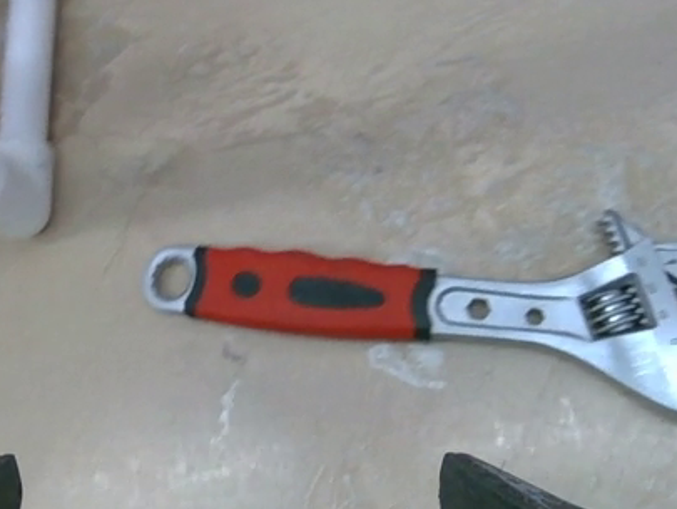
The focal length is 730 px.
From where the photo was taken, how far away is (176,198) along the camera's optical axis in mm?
351

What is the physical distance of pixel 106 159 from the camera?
36.8cm

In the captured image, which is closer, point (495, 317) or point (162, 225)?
point (495, 317)

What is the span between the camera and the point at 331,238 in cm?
32.6

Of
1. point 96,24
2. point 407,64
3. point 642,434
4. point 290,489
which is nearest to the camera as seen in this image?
point 642,434

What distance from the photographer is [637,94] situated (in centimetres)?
31.2

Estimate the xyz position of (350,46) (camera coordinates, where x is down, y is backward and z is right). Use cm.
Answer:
(-9.8, -35.1, 0.4)

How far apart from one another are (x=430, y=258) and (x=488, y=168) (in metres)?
0.045

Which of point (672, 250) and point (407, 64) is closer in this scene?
point (672, 250)

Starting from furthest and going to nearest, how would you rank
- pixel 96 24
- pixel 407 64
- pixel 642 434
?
pixel 96 24, pixel 407 64, pixel 642 434

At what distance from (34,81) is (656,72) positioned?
28.9 centimetres

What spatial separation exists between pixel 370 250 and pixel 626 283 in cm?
10.0

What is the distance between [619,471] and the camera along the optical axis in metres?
0.274

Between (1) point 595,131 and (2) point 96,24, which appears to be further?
(2) point 96,24

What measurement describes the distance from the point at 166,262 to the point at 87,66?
13.1 centimetres

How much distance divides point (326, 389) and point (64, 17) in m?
0.262

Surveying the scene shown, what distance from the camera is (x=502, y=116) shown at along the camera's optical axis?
32.3 cm

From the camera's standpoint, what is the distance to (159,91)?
0.371 m

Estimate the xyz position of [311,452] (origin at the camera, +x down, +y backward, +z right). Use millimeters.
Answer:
(83, -302, -12)

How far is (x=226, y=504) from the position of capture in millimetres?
304

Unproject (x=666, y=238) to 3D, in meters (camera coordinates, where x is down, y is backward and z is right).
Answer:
(-0.006, -0.293, 0.122)

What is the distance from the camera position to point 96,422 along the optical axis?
0.329m

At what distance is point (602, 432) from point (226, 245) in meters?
0.175
